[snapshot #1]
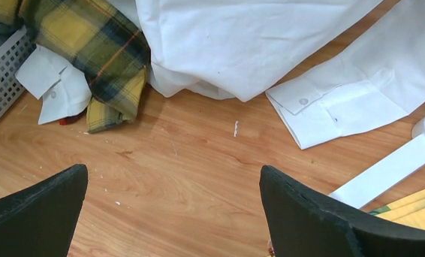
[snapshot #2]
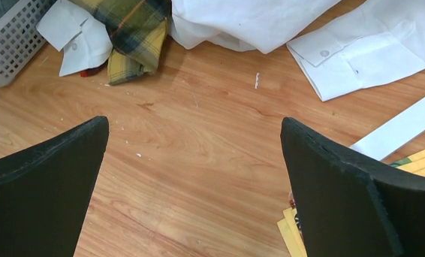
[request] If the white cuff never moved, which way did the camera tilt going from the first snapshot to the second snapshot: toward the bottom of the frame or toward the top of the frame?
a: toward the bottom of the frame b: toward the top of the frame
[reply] a
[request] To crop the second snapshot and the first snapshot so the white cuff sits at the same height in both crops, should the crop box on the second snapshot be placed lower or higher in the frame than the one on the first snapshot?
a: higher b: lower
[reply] a
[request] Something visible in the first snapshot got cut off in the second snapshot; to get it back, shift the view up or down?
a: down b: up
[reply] b
